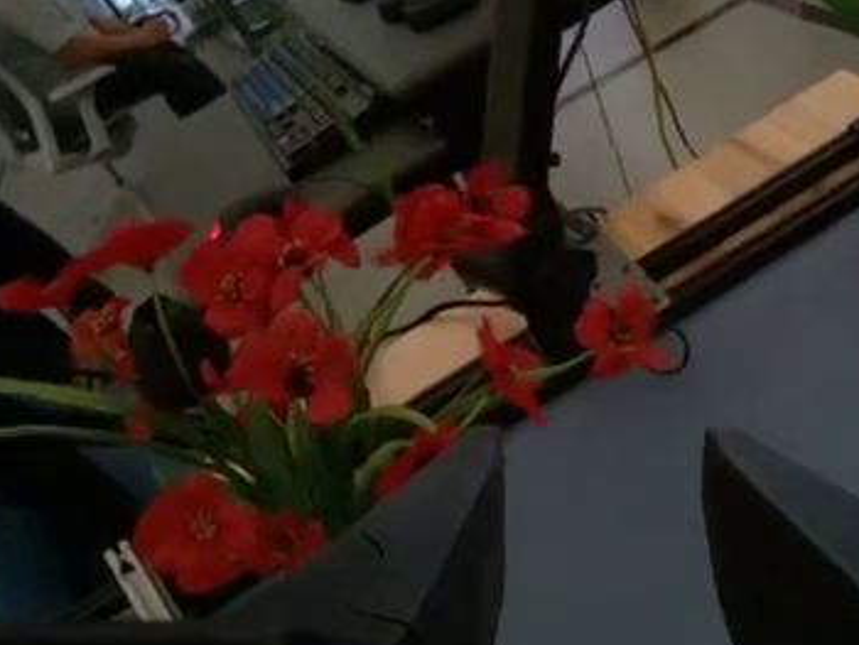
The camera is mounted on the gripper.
<question>Q: how far are the fingertips from the red flowers @ (x=271, y=344)? (in mm)</question>
<answer>about 176 mm</answer>
